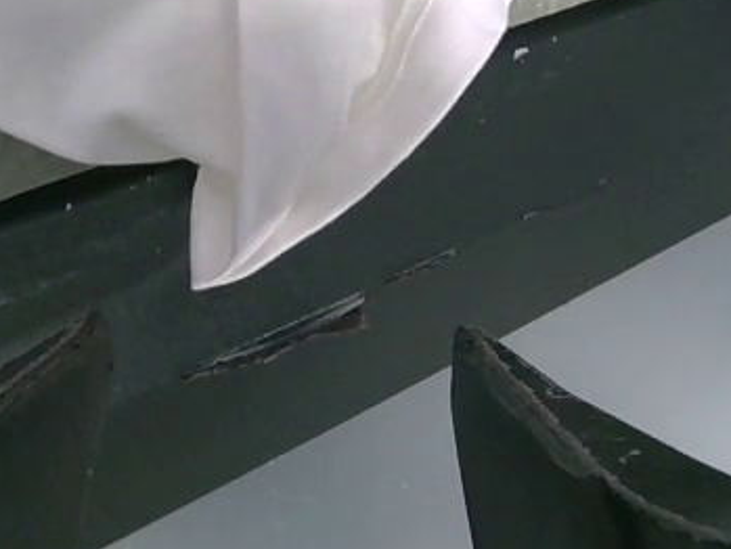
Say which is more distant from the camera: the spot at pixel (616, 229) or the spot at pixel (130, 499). the spot at pixel (616, 229)
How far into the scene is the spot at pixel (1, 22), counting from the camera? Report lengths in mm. 156 mm
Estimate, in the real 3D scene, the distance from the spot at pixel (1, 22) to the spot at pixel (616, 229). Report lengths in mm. 238 mm
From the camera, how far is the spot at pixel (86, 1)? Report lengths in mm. 164 mm
